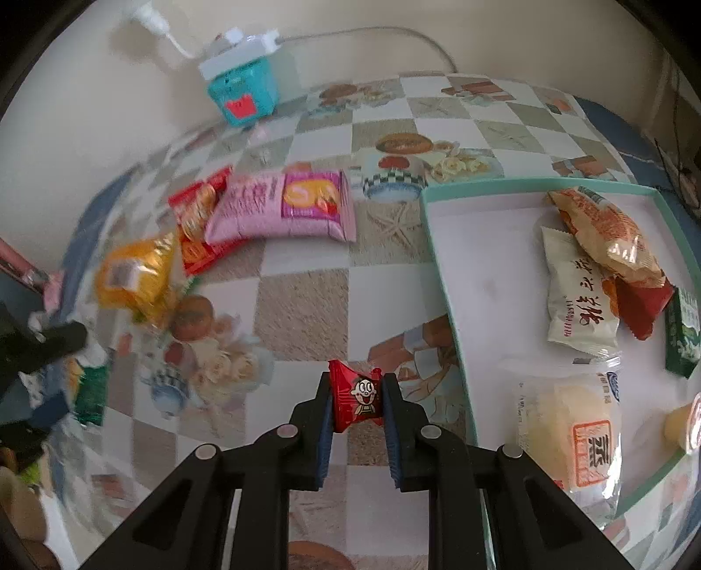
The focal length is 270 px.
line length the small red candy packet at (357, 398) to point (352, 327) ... 6.2 cm
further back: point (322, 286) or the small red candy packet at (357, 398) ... Point (322, 286)
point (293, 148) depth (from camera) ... 23.8 cm
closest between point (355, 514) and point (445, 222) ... Point (355, 514)
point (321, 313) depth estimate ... 16.6 cm
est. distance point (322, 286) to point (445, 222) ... 9.4 cm
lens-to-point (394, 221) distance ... 18.2 cm
